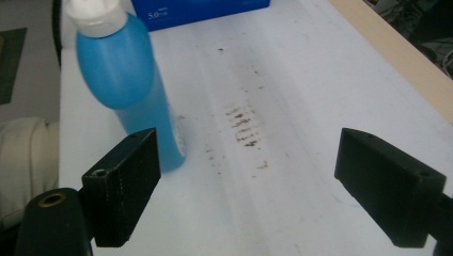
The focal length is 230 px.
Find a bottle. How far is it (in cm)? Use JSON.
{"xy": [116, 62], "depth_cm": 14.9}
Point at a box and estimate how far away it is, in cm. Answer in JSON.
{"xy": [162, 13], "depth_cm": 39.3}
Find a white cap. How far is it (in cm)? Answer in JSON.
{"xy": [98, 16], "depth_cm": 13.7}
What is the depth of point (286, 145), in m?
0.299
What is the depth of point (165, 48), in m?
0.393
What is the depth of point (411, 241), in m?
0.069
